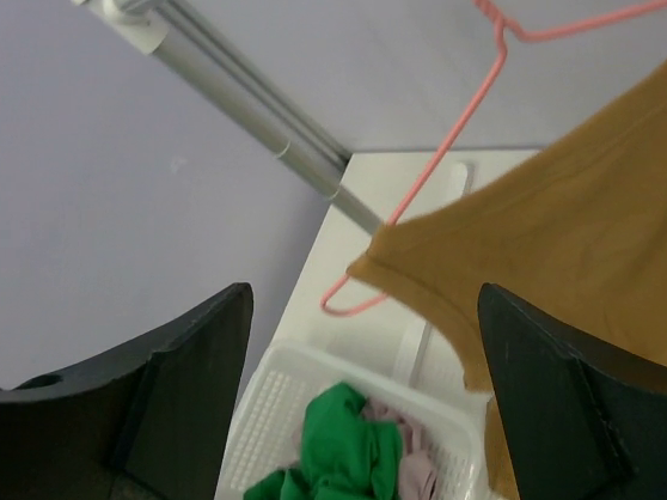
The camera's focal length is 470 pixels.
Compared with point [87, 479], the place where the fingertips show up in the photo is higher.
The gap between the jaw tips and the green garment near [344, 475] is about 0.427 m.
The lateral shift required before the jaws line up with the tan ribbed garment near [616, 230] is 0.169 m to the right.
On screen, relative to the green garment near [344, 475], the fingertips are higher.
